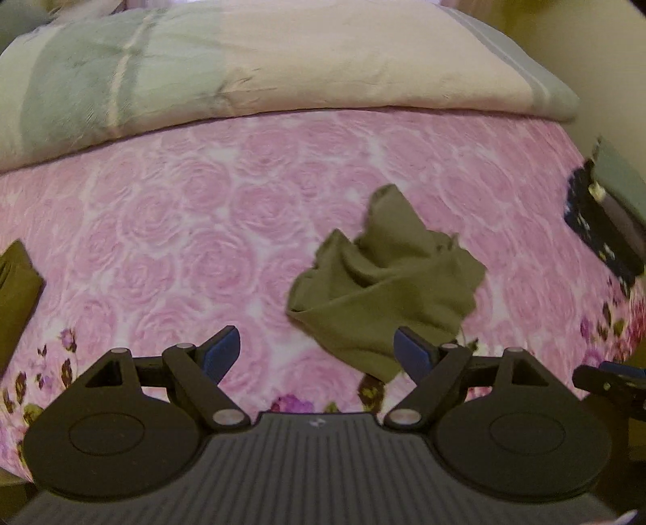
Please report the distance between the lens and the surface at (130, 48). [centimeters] 52.1 centimeters
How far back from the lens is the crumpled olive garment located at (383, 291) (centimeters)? 36.9 centimeters
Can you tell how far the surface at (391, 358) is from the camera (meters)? 0.385 meters
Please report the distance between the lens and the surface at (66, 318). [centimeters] 37.7 centimeters
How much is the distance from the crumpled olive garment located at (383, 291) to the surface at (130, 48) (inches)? 32.6 inches
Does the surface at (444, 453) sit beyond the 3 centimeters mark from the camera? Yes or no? yes
